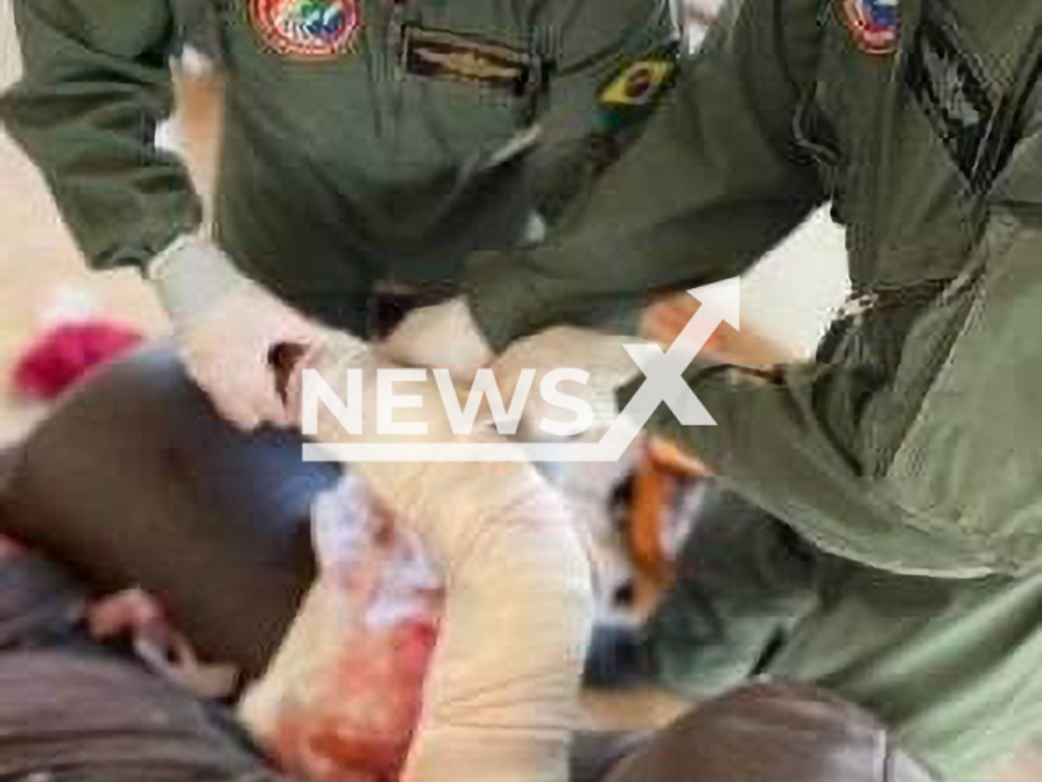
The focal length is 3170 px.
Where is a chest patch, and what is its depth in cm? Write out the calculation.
Pixel: (953, 96)
Edges: (925, 20), (985, 183)
Apparent size = √((985 - 925)² + (183 - 20)²) = 174 px
Real size ≈ 12.0 cm
Distance from the camera = focal length × real size / apparent size = 3170 × 12.0 / 174 = 218.6 cm
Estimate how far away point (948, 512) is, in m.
2.177
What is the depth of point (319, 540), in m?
2.639
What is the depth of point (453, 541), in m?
2.441
